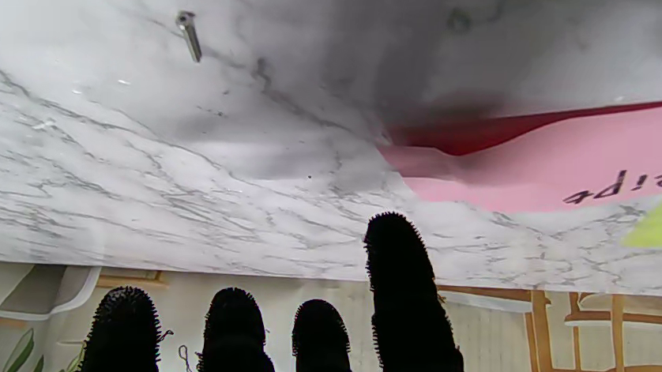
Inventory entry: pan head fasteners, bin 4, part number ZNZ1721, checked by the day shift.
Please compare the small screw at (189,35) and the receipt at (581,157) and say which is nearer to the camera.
The small screw
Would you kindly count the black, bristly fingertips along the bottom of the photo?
There are four black fingertips.
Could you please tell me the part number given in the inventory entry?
ZNZ1721
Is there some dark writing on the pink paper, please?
Yes, there is
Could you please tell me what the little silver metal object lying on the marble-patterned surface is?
A screw
